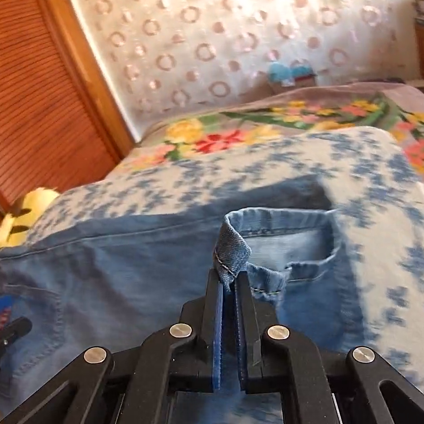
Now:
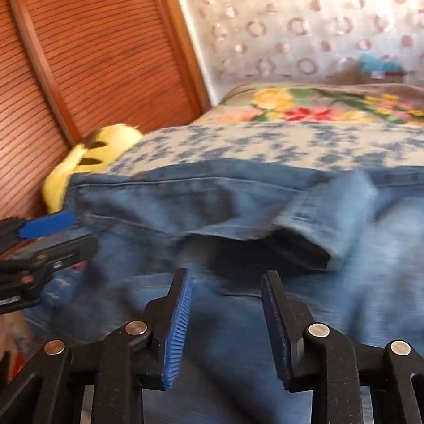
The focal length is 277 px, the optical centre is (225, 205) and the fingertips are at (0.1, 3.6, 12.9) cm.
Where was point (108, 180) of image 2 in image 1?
[14, 253]
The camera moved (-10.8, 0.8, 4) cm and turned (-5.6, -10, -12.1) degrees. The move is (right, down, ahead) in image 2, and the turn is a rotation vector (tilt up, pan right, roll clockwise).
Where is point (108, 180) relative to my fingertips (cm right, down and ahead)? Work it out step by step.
Same point in image 1: (14, 253)
Lens distortion: too large to triangulate
Estimated depth ≈ 33.4 cm
Right of the camera ≈ -15.1 cm
Down from the camera ≈ -3.2 cm
From the fingertips = (right, down, depth) - fingertips = (-15.1, -3.2, 33.4) - (0.1, 3.6, 12.9) = (-15.2, -6.8, 20.5) cm
Between the fingers? no
